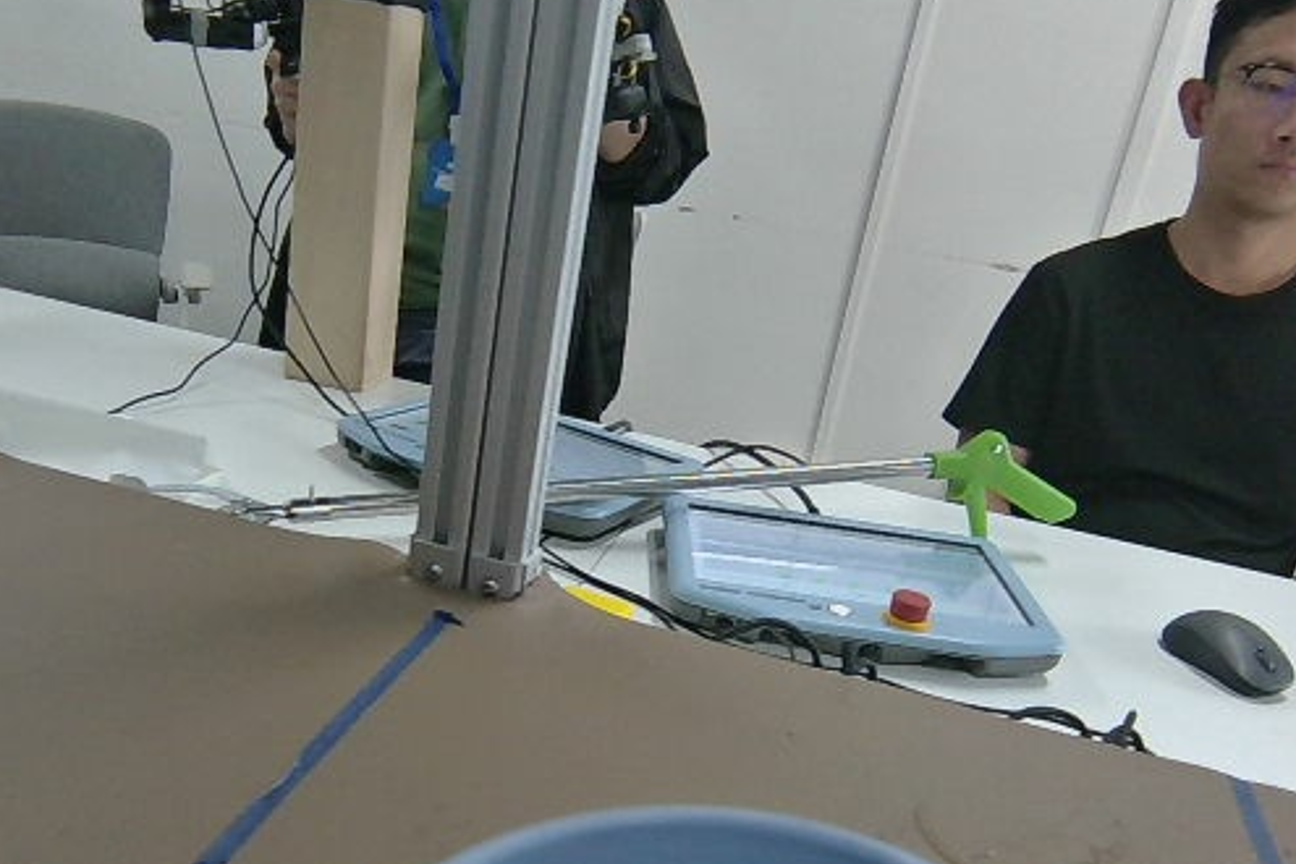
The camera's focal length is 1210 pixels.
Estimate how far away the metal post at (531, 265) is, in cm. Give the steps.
Physical span ≈ 6.5 cm
Endpoints: (446, 253), (578, 273)
Span in pixels = sqrt((578 - 446)^2 + (273 - 253)^2) = 134 px
Depth = focal length * physical span / span in pixels = 1210 * 6.5 / 134 = 58.7 cm
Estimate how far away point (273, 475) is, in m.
1.05
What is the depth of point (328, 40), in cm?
121.3
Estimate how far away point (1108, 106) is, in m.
2.20
